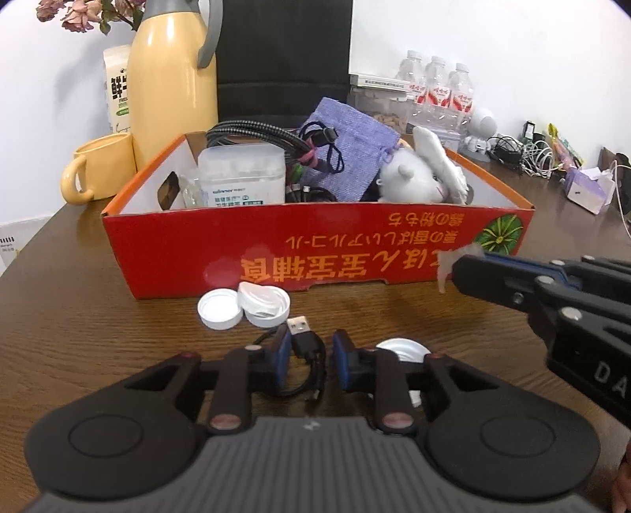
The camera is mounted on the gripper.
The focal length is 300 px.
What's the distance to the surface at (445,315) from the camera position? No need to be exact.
20cm
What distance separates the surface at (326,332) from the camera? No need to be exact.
18cm
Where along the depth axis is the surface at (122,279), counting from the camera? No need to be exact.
21cm
